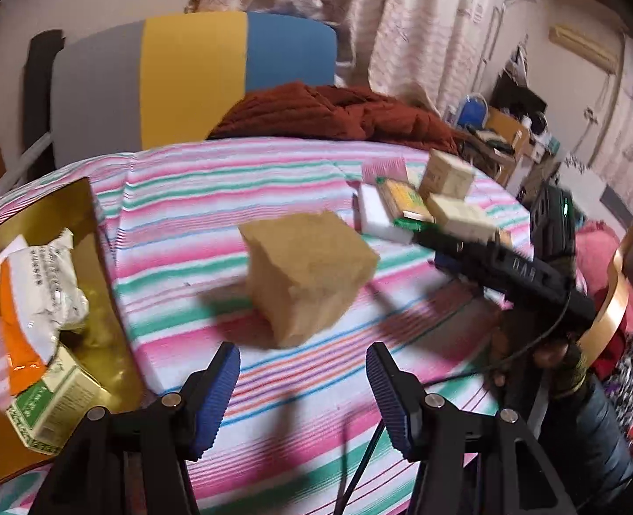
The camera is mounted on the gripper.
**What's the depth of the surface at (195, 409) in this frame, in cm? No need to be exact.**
7 centimeters or so.

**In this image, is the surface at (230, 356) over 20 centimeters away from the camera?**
nope

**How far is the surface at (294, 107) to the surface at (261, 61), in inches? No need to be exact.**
I get 21 inches.

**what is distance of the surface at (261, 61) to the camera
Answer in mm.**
Around 774 millimeters.

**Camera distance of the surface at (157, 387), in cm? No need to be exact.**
Estimated at 13 centimeters.

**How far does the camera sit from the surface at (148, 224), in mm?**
The camera is 242 millimeters from the surface at (148, 224).

